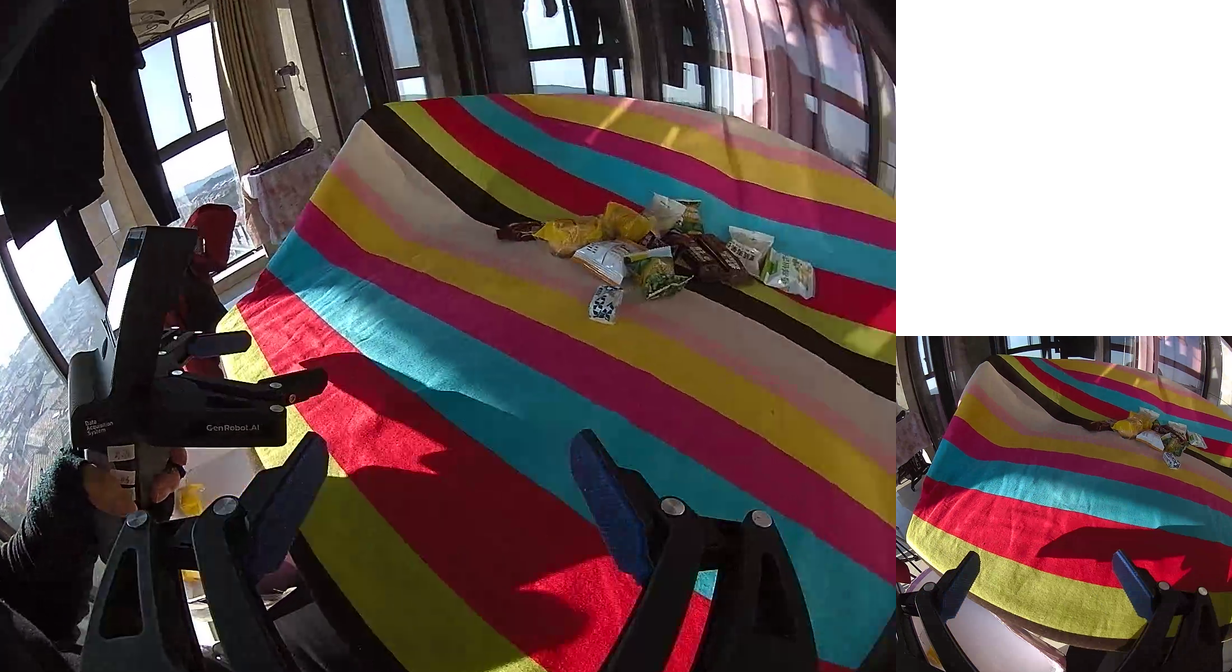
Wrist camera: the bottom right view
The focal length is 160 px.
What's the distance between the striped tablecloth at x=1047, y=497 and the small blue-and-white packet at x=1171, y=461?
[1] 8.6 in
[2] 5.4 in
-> 1
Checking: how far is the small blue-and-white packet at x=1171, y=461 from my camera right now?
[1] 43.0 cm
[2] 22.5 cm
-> 2
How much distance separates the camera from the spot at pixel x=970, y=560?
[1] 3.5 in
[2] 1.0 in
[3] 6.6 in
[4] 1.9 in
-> 1
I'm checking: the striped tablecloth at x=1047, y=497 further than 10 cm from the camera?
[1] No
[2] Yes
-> 2
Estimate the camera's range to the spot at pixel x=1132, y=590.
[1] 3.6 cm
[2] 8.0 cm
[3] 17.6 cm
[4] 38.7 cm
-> 2
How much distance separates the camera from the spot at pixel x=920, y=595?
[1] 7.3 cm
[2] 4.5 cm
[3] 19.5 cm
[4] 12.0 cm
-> 2
